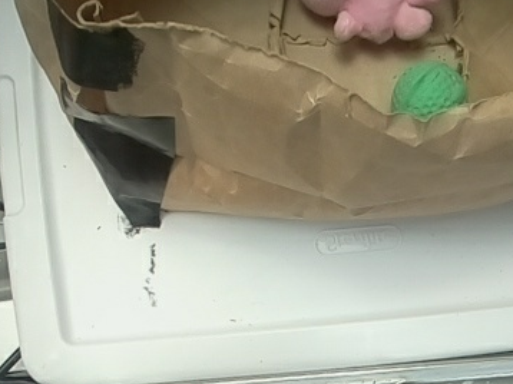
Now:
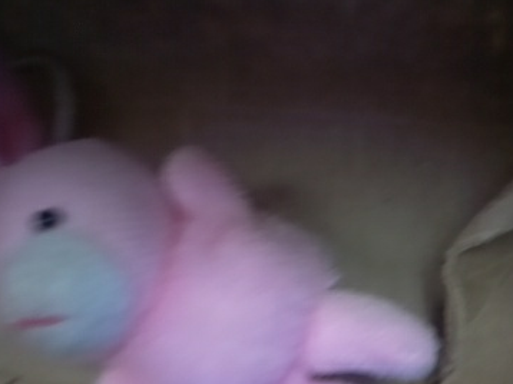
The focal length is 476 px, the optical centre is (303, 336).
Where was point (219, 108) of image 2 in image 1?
out of view
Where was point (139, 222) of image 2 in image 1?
out of view
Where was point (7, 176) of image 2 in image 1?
out of view
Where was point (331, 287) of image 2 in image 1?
out of view
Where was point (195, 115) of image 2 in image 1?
out of view
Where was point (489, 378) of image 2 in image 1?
[480, 24]
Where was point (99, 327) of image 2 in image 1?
out of view
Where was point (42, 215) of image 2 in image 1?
out of view
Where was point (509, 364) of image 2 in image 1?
[488, 18]
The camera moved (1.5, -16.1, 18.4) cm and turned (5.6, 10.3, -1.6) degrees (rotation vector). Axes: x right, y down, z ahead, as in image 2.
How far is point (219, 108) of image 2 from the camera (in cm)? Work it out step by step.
In image 1: out of view, so can't triangulate
Depth ≈ 10.1 cm
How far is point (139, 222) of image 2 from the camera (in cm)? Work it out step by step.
In image 1: out of view, so can't triangulate
Depth ≈ 7.2 cm
